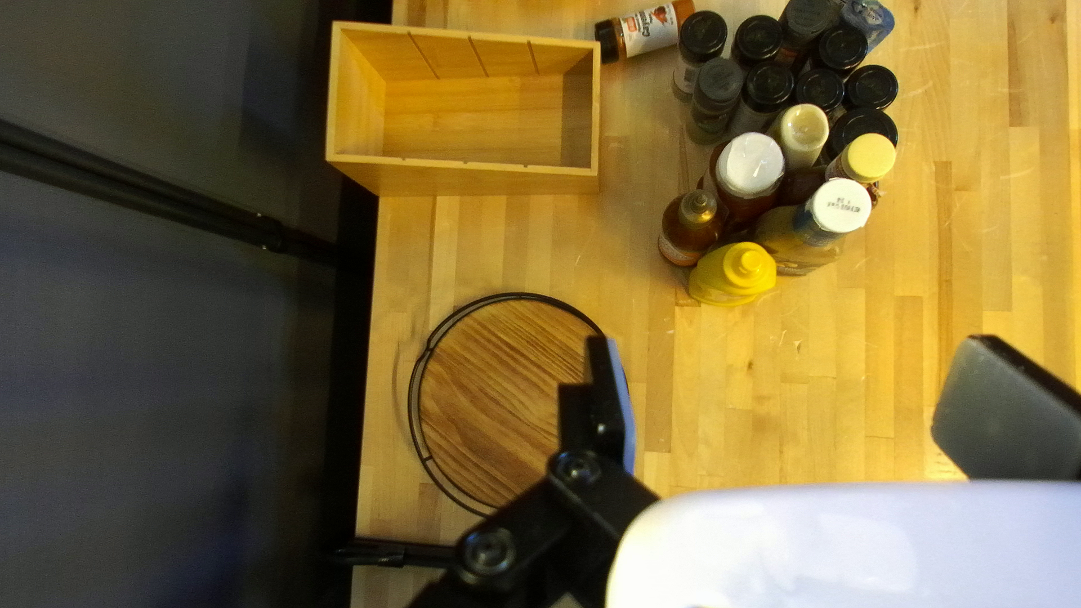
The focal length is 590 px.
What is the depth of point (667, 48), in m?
0.682
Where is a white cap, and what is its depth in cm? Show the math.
Location: (752, 159)
Endpoints: (732, 193), (770, 136)
Span in the image = sqrt((770 - 732)^2 + (193 - 136)^2) = 69 px
Physical span: about 5.8 cm
Distance from the camera = focal length * physical span / span in the image = 590 * 5.8 / 69 = 49.6 cm
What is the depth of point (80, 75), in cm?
51.5
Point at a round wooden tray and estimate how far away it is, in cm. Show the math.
Location: (504, 351)
Endpoints: (450, 496), (531, 293)
Span in the image = sqrt((531 - 450)^2 + (496 - 293)^2) = 219 px
Physical span: about 24.1 cm
Distance from the camera = focal length * physical span / span in the image = 590 * 24.1 / 219 = 64.9 cm
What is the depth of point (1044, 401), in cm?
11.9
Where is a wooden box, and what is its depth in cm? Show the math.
Location: (463, 112)
Endpoints: (329, 106), (598, 121)
Span in the image = sqrt((598 - 329)^2 + (121 - 106)^2) = 269 px
Physical span: about 29.2 cm
Distance from the camera = focal length * physical span / span in the image = 590 * 29.2 / 269 = 64.0 cm
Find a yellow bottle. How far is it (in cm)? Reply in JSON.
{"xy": [733, 273], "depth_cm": 51.7}
